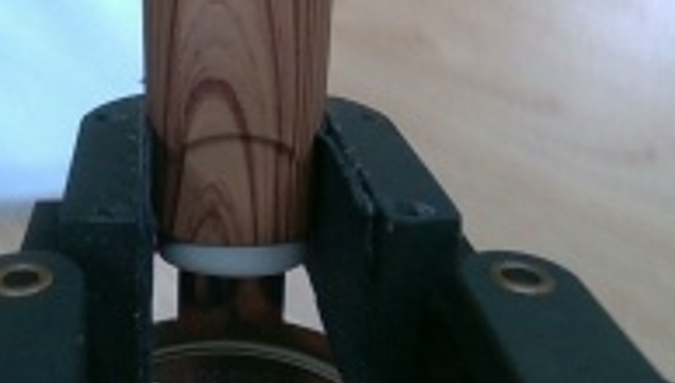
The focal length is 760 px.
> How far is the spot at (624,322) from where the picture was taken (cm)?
23.8 cm
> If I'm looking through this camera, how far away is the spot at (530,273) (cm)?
7.9 cm
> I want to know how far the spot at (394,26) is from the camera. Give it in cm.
27.6 cm
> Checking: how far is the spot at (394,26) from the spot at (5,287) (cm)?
22.6 cm
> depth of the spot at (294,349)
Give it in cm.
9.4 cm
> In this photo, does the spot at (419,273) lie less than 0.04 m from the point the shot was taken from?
no
